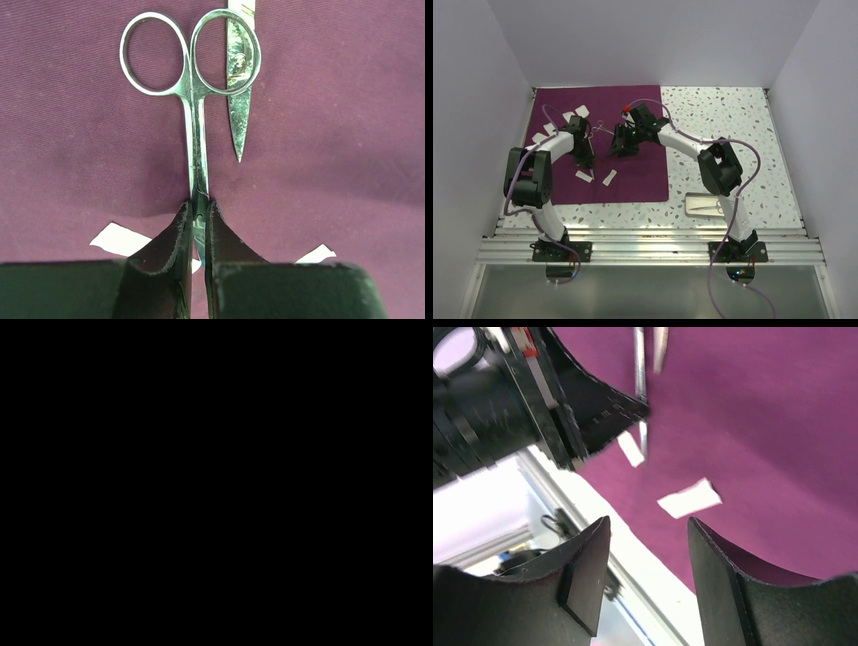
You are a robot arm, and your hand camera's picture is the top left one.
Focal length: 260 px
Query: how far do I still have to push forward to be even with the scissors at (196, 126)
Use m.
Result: 0.011 meters.
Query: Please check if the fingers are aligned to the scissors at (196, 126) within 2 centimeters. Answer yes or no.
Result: No.
